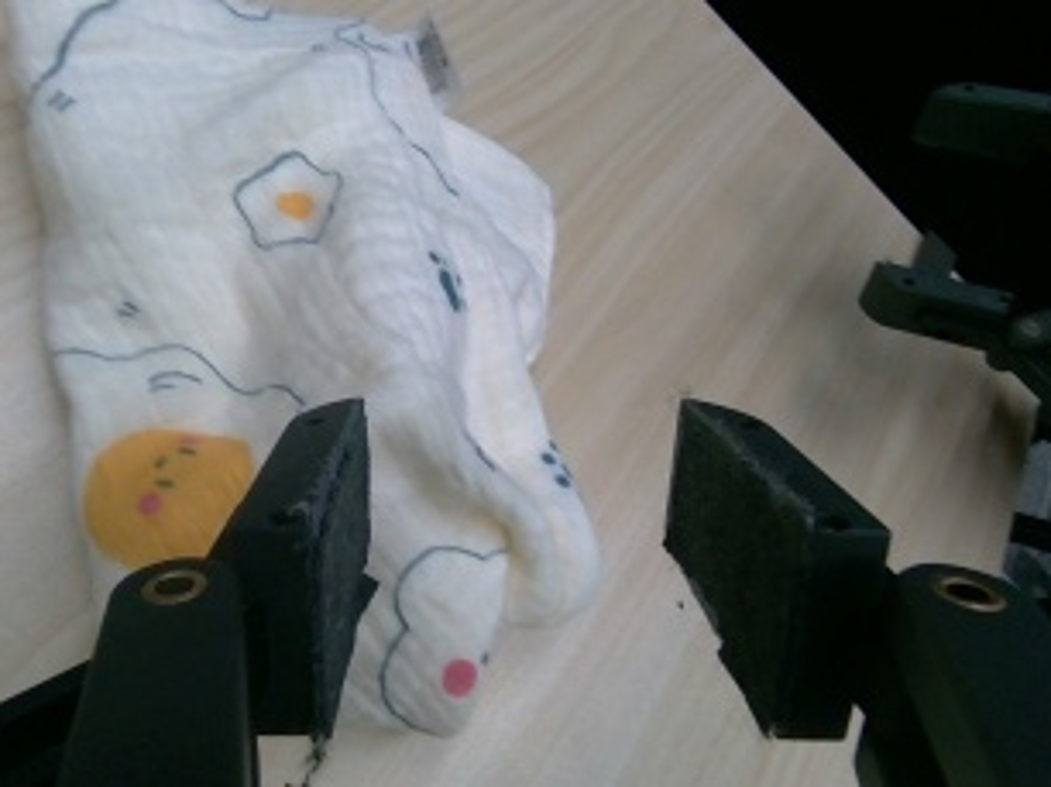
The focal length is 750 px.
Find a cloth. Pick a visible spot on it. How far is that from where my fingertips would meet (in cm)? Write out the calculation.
Where the fingertips would meet: at (520, 462), depth ≈ 11.4 cm
Cloth: at (297, 266), depth ≈ 17.2 cm
Forward = object depth − fingertip depth = 17.2 − 11.4 = 5.8 cm
Right of the fingertips ≈ -4.6 cm
Down from the fingertips ≈ -4.1 cm
Straight-line distance = √(forward² + right² + down²) = √(5.8² + (-4.6)² + (-4.1)²) = 8.5 cm
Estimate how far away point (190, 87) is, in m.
0.182
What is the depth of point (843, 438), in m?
0.290
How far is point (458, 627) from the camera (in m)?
0.150
